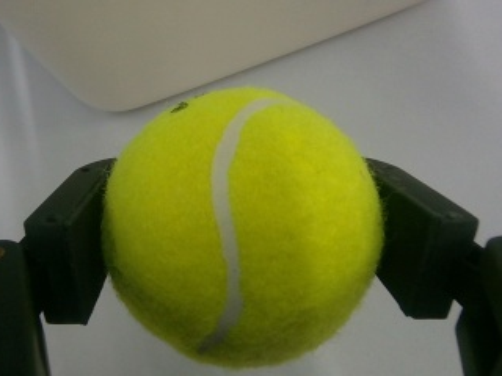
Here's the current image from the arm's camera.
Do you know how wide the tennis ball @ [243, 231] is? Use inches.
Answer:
2.5
